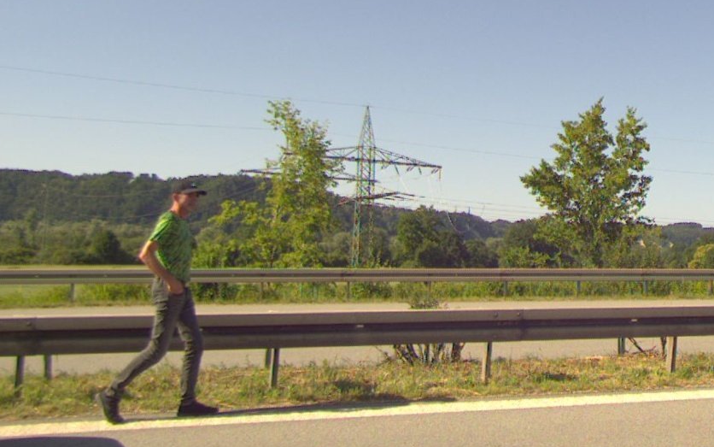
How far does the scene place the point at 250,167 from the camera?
25.3m

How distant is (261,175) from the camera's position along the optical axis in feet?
81.7

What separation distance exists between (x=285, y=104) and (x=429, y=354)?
703 inches

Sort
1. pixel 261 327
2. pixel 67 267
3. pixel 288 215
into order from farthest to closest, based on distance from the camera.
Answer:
1. pixel 288 215
2. pixel 67 267
3. pixel 261 327

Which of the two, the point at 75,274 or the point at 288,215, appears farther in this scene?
the point at 288,215

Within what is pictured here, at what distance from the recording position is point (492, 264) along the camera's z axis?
21.3m

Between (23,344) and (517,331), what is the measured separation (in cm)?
405

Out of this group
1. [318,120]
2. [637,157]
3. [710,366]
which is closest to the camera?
[710,366]

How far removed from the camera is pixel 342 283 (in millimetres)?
24115

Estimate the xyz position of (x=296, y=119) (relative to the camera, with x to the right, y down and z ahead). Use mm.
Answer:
(-1718, -3005, 26161)

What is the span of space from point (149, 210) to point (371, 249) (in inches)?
692

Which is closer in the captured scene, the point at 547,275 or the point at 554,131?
the point at 547,275

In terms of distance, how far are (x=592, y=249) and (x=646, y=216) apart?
7.65 feet

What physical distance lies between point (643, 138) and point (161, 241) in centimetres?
2477

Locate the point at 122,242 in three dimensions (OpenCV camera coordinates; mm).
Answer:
(-1626, 131, 6520)

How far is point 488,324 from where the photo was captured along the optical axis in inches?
302

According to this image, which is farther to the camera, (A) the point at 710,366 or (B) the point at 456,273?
(B) the point at 456,273

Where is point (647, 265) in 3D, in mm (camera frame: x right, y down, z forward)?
(7808, 1099, 21811)

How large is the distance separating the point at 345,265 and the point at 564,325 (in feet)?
43.6

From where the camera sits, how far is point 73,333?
7.32 meters

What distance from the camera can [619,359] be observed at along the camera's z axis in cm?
869

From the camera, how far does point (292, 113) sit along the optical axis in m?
25.7

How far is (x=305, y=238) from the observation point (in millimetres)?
23974
